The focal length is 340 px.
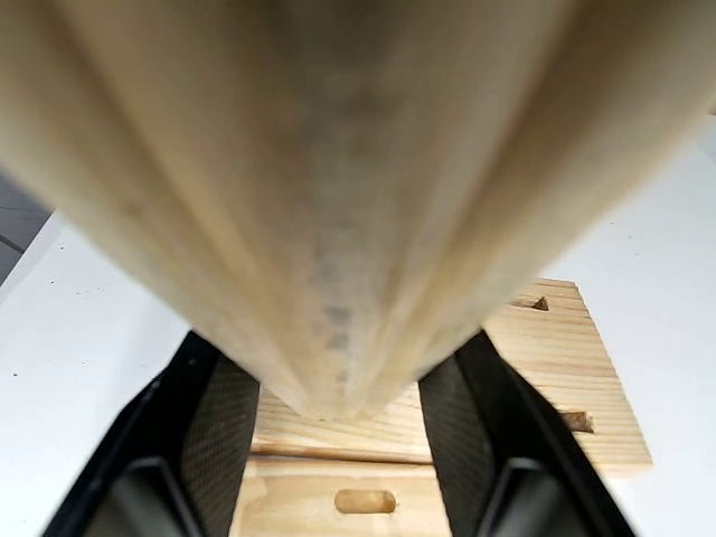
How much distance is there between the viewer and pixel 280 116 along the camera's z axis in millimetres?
42

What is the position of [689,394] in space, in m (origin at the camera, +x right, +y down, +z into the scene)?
(0.238, 0.075, 0.235)

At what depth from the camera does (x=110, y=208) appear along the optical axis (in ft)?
0.160

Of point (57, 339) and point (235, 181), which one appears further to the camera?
point (57, 339)

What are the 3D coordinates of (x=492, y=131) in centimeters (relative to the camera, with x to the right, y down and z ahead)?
(1.9, -2.0, 4.4)

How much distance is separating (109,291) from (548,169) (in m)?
0.270

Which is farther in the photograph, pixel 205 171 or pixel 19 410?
pixel 19 410

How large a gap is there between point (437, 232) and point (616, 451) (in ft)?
0.591

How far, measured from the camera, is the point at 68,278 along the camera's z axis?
237 mm

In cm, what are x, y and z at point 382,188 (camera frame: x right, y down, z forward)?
(0.4, -1.4, 4.7)

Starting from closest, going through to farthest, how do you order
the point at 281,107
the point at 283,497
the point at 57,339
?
the point at 281,107 → the point at 283,497 → the point at 57,339

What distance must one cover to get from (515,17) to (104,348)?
0.254 metres

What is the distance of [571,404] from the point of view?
0.173m

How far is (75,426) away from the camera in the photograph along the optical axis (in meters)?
0.185

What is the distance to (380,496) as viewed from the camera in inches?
6.36

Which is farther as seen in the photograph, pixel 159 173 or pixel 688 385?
pixel 688 385

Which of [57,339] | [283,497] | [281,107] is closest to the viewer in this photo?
[281,107]

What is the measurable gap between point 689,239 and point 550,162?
1.396 feet

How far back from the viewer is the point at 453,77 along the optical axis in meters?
0.040

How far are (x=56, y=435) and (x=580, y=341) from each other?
0.965ft

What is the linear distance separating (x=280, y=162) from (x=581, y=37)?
0.039 metres

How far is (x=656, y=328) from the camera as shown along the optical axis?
26.7 centimetres

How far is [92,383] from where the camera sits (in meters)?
0.200
